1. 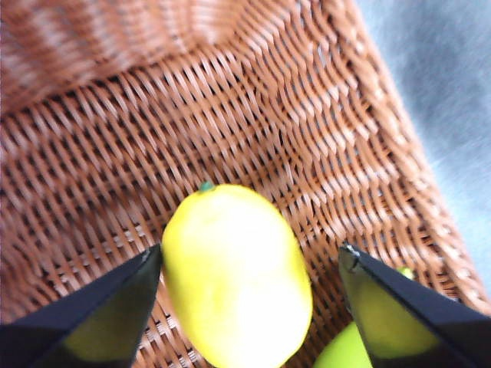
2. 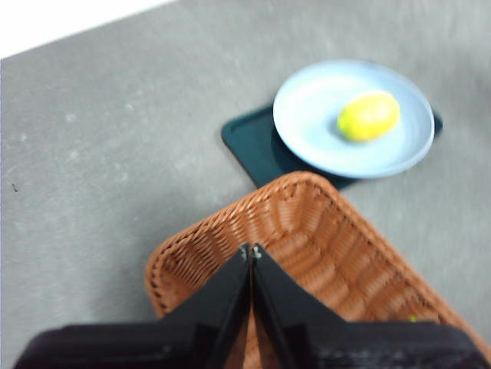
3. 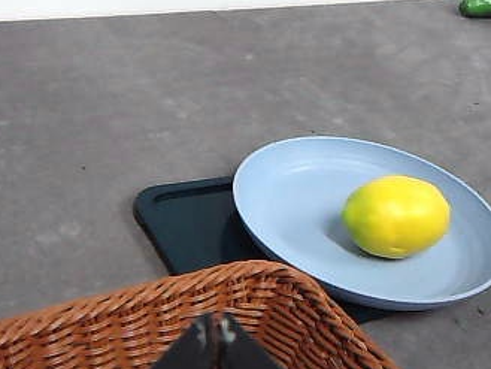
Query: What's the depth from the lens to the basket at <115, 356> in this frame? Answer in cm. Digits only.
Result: 34.0
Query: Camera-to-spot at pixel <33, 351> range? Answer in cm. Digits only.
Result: 31.4
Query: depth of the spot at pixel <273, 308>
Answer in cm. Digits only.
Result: 37.9
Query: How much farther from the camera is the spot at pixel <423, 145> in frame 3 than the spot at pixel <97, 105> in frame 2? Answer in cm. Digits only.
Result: 15.3
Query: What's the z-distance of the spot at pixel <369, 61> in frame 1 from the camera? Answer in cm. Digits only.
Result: 14.9
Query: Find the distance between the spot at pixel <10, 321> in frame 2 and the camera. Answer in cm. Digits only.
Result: 33.9
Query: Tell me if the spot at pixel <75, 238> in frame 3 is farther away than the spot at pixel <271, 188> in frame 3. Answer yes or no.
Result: No.
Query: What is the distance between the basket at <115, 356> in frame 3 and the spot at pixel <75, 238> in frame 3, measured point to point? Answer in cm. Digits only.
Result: 14.4
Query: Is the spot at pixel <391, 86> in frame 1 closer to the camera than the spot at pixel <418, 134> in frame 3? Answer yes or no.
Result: Yes.
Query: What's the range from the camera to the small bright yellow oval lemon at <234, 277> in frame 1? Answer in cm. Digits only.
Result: 12.1
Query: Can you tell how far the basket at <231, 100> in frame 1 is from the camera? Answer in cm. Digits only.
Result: 18.4
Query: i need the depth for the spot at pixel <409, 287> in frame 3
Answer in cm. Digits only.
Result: 47.5
